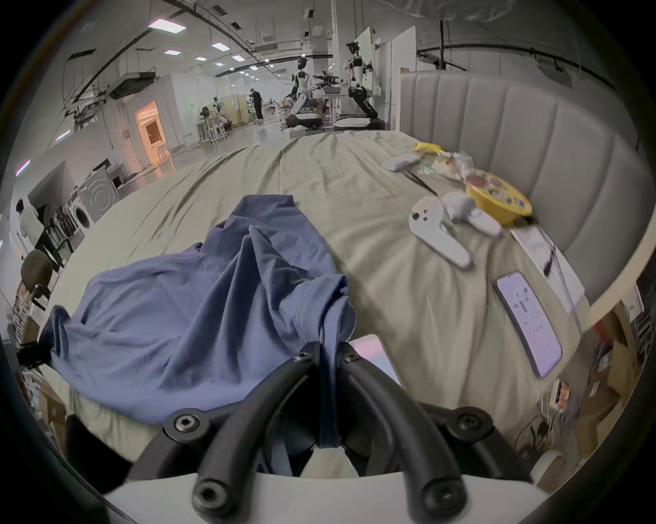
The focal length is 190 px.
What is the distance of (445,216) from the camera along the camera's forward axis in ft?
1.069

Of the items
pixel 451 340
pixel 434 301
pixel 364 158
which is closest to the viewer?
pixel 451 340

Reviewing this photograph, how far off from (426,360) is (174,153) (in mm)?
7672

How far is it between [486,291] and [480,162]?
0.480 metres

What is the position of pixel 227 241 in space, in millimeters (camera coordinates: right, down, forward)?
(-150, -31, 263)

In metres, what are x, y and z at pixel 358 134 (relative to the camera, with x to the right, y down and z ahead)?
(0.146, -0.610, 0.788)

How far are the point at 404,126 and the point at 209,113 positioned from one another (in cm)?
632.7

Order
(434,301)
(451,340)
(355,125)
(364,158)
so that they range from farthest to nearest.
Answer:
(355,125) > (364,158) > (434,301) > (451,340)

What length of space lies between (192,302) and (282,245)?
14.4cm

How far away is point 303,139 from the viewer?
765 millimetres

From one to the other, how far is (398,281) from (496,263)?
187 millimetres

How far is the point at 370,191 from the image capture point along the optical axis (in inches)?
15.28

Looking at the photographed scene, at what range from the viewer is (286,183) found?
1.432 ft

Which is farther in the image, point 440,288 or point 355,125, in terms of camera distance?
point 355,125

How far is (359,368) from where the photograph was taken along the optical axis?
78 millimetres

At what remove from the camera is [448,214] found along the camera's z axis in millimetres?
328

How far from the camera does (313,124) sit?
311.2 cm

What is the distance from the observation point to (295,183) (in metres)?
0.434

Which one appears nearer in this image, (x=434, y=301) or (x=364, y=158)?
(x=434, y=301)

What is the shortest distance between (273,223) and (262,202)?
0.227 feet

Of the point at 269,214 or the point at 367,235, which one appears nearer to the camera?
the point at 367,235

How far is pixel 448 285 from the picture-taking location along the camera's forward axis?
22.3 centimetres

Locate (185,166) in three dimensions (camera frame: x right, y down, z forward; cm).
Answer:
(-76.2, -51.2, 77.1)
